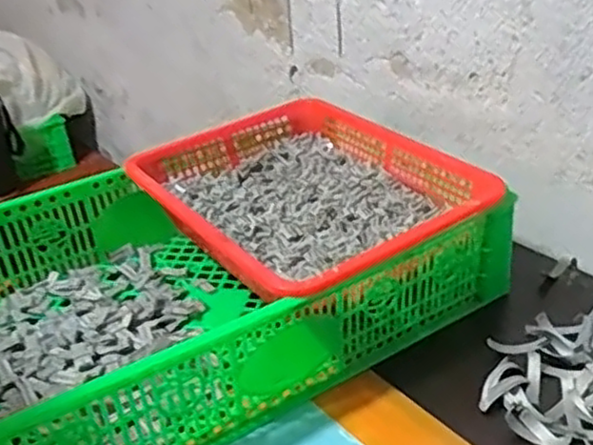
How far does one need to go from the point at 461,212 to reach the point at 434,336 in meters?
0.114

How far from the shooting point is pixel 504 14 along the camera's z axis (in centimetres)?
66.7

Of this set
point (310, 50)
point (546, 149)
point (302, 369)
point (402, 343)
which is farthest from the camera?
point (310, 50)

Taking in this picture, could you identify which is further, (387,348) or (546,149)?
(546,149)

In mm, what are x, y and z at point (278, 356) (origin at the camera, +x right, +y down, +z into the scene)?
(-13, 98, 523)

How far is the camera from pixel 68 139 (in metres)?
1.442

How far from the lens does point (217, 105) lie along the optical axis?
1.180 m

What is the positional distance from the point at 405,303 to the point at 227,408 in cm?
16.9

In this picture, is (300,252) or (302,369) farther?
(300,252)

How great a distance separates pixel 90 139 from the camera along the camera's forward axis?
60.17 inches

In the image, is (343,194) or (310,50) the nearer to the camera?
(343,194)

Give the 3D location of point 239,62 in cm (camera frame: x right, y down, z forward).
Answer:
(-8.0, -22.7, 106.7)

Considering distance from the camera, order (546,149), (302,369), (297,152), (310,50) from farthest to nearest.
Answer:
1. (310,50)
2. (297,152)
3. (546,149)
4. (302,369)

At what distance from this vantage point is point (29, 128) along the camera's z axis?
1.404m

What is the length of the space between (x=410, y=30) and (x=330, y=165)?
166 millimetres

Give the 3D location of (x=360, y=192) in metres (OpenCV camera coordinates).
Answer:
(0.061, -0.027, 0.686)

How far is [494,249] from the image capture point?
62.4cm

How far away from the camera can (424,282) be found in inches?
23.26

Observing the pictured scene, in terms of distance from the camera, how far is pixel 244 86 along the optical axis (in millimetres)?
1121

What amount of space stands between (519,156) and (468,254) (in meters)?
0.144

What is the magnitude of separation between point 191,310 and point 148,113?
79.2cm

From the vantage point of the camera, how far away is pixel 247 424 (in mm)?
530

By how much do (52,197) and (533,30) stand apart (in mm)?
453
